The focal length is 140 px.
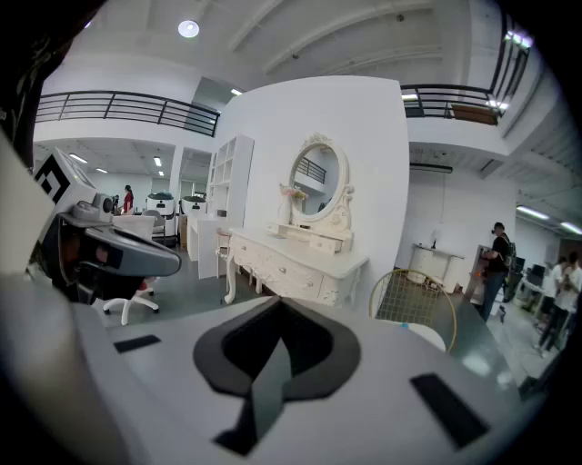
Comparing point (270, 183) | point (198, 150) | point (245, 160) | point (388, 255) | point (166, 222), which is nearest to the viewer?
point (388, 255)

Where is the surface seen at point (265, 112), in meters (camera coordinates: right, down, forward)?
(-0.303, -1.656, 1.511)

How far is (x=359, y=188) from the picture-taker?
2.619 feet

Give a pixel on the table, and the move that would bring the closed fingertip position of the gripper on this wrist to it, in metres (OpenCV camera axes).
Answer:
[296, 264], offset (0.046, 0.090, 0.494)

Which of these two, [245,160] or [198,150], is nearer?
[245,160]

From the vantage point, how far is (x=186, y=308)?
3.288 ft

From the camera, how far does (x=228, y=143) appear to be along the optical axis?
5.412 feet

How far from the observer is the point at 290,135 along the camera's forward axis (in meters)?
1.190

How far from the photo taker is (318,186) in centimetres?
102.7

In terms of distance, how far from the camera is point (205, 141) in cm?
294.1

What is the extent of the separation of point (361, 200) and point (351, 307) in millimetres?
699

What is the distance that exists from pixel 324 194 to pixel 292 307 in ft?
3.305

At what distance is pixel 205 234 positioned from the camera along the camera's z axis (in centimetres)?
146.5

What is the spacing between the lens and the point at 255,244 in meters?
0.849

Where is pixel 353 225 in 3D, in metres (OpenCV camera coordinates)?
(0.425, -0.046, 0.833)

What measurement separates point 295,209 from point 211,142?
3.641 meters

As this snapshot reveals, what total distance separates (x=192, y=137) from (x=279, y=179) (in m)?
3.327

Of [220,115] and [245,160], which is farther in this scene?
[220,115]
